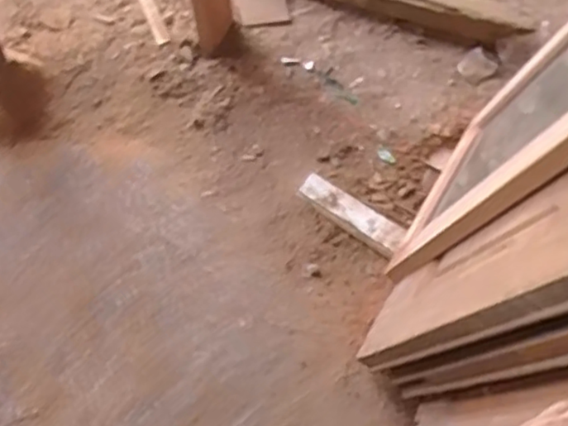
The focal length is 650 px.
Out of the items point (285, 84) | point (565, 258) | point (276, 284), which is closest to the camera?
point (565, 258)

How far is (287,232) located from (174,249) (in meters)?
0.271

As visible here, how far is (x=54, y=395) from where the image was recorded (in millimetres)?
1360

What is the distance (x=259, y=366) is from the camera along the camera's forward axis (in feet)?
4.657

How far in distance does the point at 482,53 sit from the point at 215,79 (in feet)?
2.333

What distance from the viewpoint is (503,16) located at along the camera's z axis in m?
1.671

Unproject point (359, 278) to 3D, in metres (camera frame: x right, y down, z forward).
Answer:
(0.168, 0.147, 1.502)

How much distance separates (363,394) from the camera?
1386 mm

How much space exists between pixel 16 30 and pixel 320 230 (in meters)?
1.010

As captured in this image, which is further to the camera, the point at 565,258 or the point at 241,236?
the point at 241,236

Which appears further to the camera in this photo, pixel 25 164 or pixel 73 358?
pixel 25 164

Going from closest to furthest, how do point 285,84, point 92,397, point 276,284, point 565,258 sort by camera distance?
point 565,258, point 92,397, point 276,284, point 285,84

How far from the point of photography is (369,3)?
5.881ft

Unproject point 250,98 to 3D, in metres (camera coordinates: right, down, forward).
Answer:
(-0.086, -0.297, 1.659)

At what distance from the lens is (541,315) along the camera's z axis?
82.2cm

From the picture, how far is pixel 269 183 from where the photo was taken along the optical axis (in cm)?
159.7

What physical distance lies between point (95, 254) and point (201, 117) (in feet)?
1.444

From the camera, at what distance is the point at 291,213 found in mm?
1565

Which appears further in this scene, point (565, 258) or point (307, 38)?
point (307, 38)

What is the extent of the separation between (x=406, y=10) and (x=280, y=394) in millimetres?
1068

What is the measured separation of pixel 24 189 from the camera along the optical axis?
1.534 m

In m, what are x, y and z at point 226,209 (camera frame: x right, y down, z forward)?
(-0.141, -0.008, 1.562)

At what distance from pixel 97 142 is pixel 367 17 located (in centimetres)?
82.8
